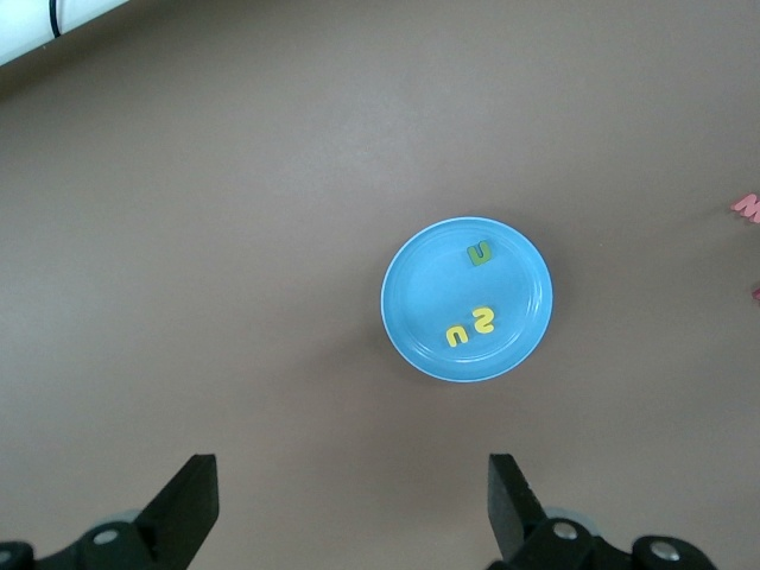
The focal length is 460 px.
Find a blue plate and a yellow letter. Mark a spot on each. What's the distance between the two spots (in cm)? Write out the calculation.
Blue plate: at (466, 299), depth ≈ 55.0 cm
Yellow letter: at (483, 315), depth ≈ 54.9 cm
Gap in the image plane ≈ 2.8 cm
Depth gap = 55.0 - 54.9 = 0.1 cm
Total distance = √(gap in the image plane² + depth gap²) = √(2.8² + 0.1²) = 2.8 cm
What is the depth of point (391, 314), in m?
0.545
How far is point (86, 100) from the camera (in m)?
0.521
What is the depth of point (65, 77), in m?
0.517
